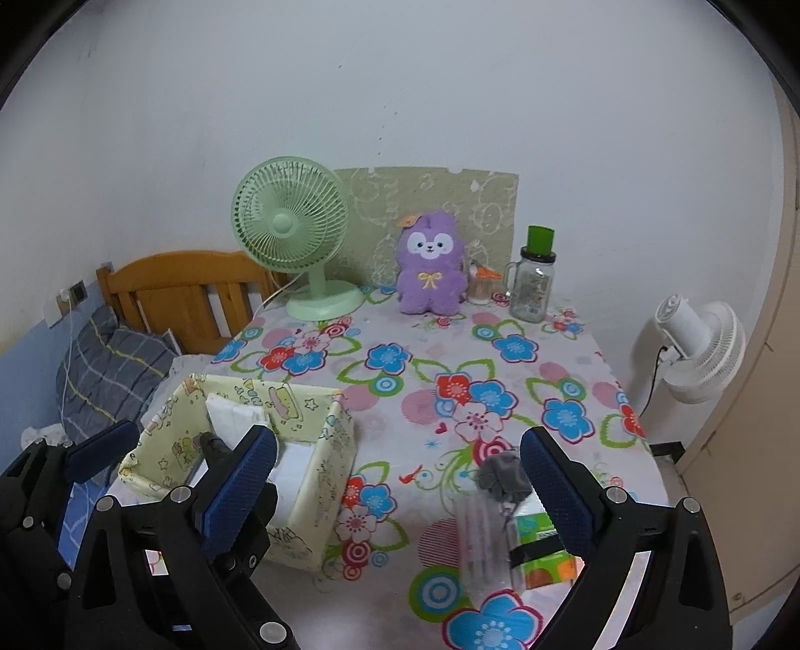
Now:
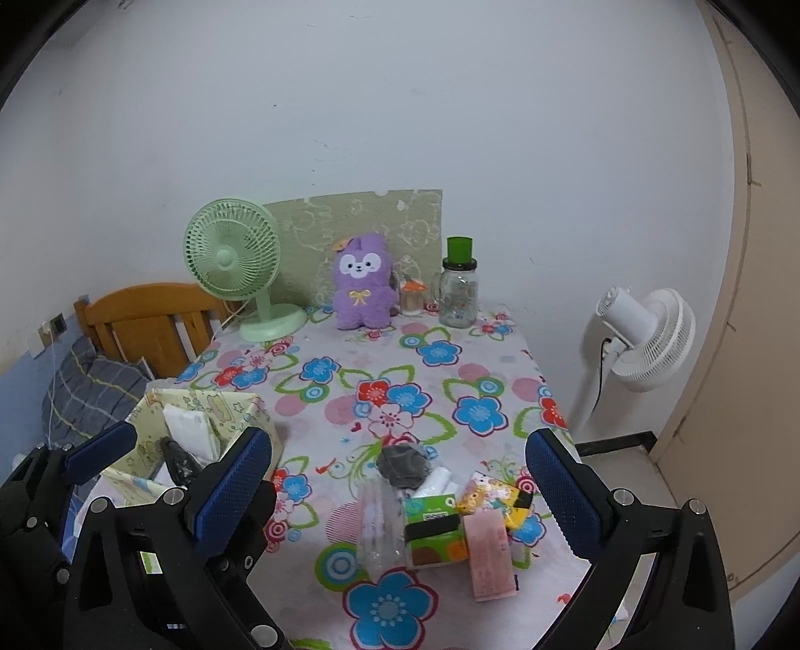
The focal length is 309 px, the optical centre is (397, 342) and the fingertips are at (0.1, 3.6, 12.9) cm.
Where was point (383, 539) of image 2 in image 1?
[490, 562]
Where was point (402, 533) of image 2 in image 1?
[507, 553]
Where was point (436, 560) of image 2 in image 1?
[548, 581]
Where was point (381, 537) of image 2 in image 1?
[488, 560]
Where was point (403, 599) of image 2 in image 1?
[508, 624]
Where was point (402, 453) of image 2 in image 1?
[509, 464]
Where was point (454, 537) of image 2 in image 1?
[565, 556]
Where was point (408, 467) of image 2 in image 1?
[517, 480]
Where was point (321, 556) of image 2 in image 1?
[414, 583]
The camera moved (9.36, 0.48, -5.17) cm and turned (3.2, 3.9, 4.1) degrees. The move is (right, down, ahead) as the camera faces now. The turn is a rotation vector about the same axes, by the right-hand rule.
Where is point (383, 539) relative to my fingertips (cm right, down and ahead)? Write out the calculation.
Match in image 1: (490, 562)
Lens distortion: too large to triangulate
Estimated depth ~ 26.4 cm
Right of the camera ~ -1.4 cm
Down from the camera ~ 19.7 cm
Offset = (right, down, depth) - fingertips = (-1.4, 19.7, 26.4) - (0.1, 3.6, 12.9) = (-1.5, 16.1, 13.5) cm
Would the fingertips close on that exact spot? no
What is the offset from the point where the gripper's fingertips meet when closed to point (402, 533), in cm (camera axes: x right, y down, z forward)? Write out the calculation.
Match in image 1: (507, 553)
Lens distortion: too large to triangulate
Estimated depth ~ 26.5 cm
Right of the camera ~ 0.5 cm
Down from the camera ~ 19.0 cm
Offset = (right, down, depth) - fingertips = (0.5, 19.0, 26.5) - (0.1, 3.6, 12.9) = (0.4, 15.4, 13.6) cm
Would the fingertips close on that exact spot? no
